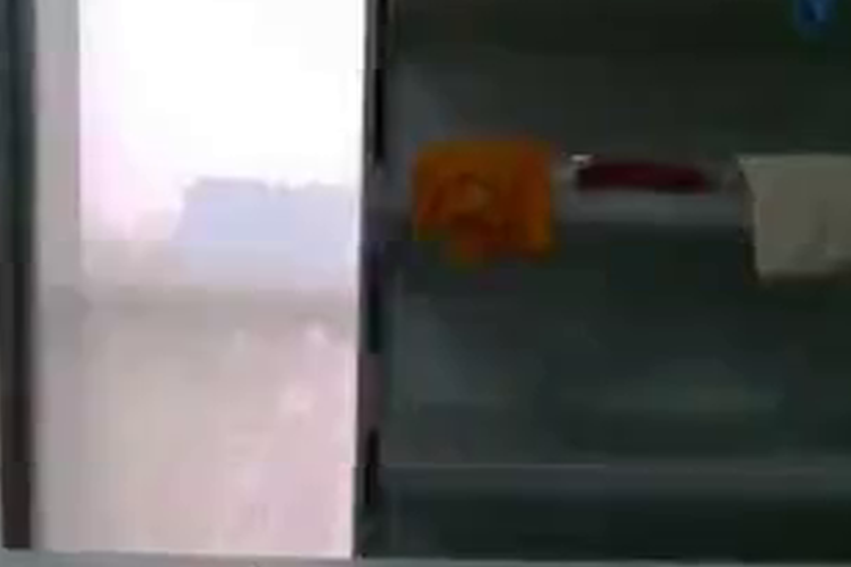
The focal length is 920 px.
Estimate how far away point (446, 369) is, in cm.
157.1
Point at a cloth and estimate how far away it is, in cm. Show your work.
Position in the image: (821, 194)
Endpoints: (816, 154), (823, 276)
Span in pixels = √((823 - 816)² + (276 - 154)²) = 122 px
Physical span ≈ 16.0 cm
Depth = focal length × physical span / span in pixels = 920 × 16.0 / 122 = 120.7 cm
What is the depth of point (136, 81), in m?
1.726
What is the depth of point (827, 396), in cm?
160.7
